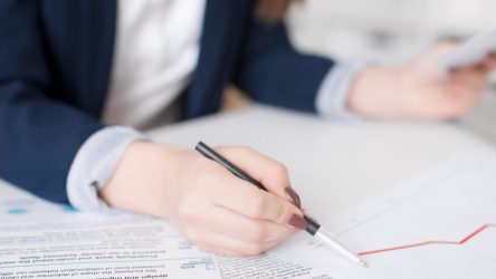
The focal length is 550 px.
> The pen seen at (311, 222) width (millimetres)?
10 millimetres
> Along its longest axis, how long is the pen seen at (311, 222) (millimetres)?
135 millimetres
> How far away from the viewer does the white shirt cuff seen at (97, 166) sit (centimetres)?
40.5 centimetres
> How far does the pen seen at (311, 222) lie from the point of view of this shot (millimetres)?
353 millimetres
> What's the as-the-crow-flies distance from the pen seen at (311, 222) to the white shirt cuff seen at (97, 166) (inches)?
6.5 inches
